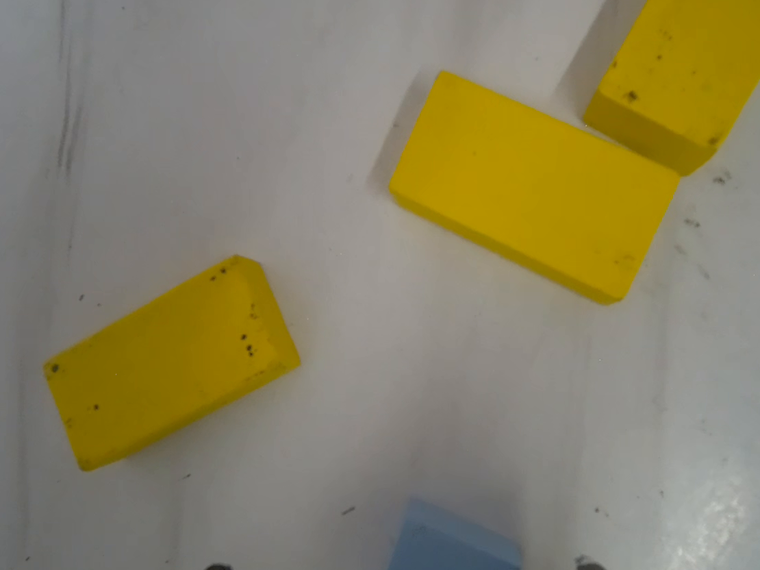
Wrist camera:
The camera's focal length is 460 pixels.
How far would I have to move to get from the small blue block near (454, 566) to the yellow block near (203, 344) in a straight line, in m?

0.078

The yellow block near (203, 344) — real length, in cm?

6.2

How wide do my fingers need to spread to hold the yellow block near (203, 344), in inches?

1.2

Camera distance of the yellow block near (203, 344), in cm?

11.4

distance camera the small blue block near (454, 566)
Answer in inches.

4.2

